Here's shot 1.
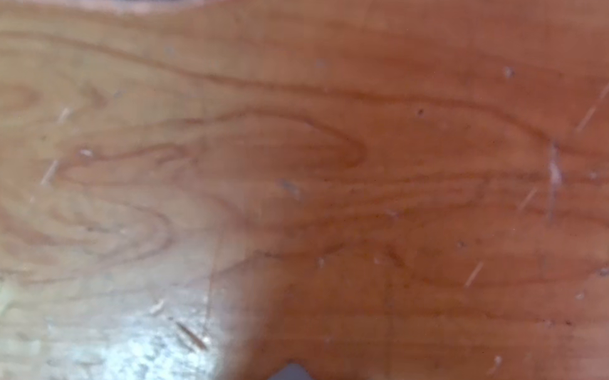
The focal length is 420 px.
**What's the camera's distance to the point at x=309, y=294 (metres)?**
0.082 m.

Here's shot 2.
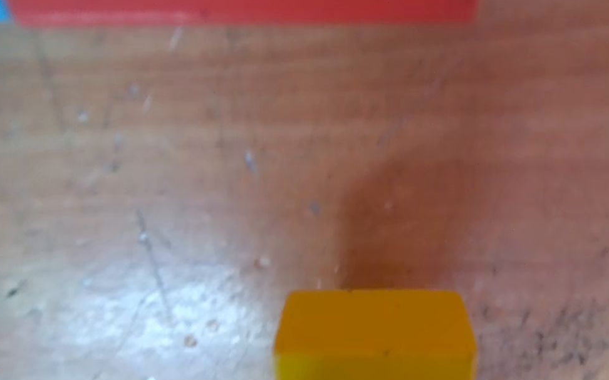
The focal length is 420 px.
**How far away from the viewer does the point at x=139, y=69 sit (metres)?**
0.080 m.

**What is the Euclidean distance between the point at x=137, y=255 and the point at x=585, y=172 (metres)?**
0.092 m.

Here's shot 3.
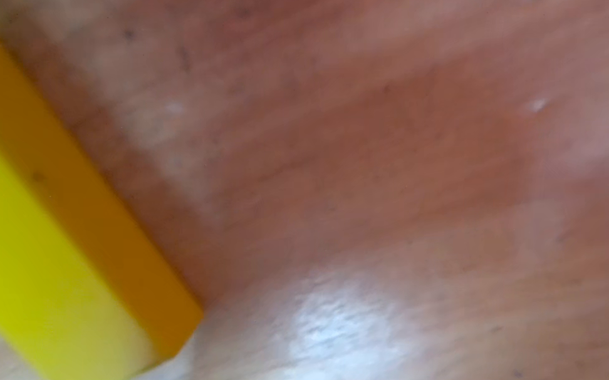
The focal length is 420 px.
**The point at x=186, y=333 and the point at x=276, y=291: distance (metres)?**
0.018 m.

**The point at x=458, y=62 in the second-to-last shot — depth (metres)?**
0.074 m.

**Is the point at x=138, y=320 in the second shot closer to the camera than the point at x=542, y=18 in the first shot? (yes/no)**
No.

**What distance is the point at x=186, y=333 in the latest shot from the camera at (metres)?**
0.083 m.

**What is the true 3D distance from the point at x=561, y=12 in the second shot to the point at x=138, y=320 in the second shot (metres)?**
0.100 m.

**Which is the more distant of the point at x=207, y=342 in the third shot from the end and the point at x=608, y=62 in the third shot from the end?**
The point at x=207, y=342 in the third shot from the end.

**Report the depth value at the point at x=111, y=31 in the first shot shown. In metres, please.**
0.077 m.

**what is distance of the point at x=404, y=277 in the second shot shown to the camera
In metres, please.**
0.087 m.

